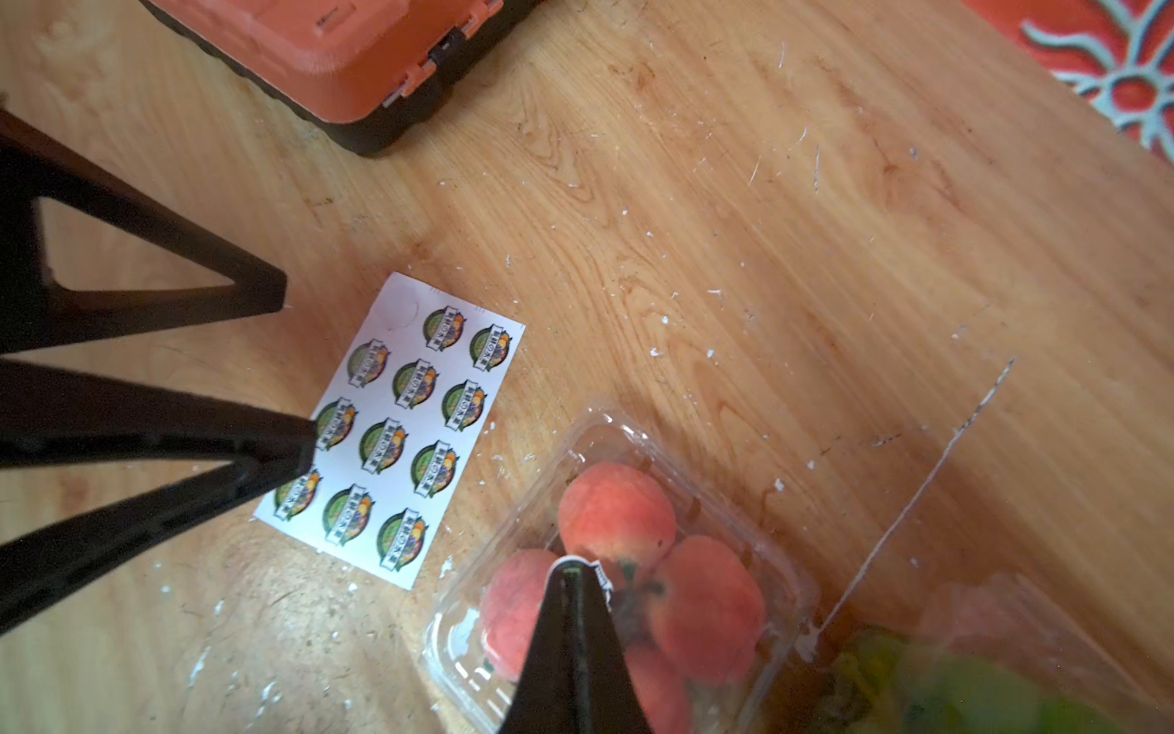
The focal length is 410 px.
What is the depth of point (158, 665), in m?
0.159
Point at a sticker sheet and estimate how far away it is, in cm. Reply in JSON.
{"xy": [406, 419], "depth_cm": 19.2}
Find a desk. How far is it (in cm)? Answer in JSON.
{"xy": [762, 255], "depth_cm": 22.7}
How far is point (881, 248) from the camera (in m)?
0.231
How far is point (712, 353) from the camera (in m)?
0.208
